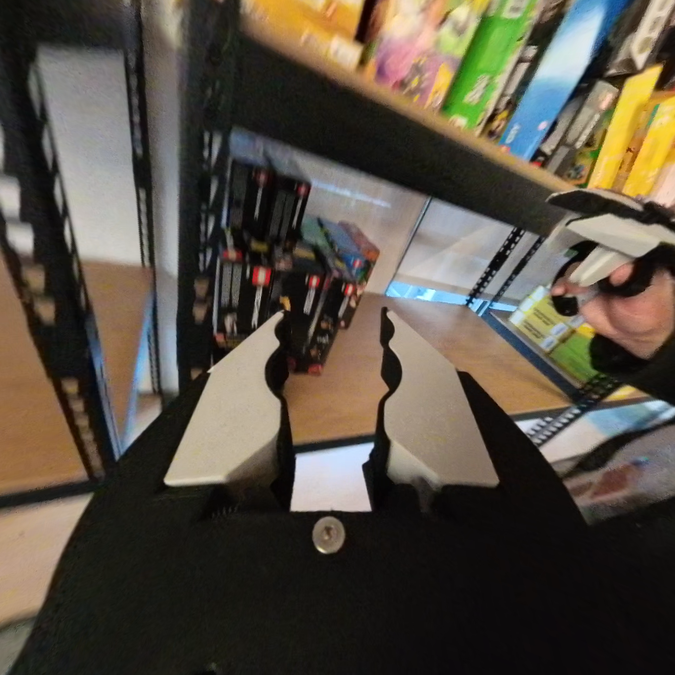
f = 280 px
**Question:** Farther one, point (x=278, y=13) or point (x=256, y=391)?
**Answer:** Point (x=278, y=13).

**Question:** ok so point (x=33, y=270) and point (x=107, y=252), which one is further away from the camera in this shot
**Answer:** Point (x=107, y=252).

**Question:** Guess how far point (x=217, y=383) is from the lens.
**Answer:** 89 millimetres.

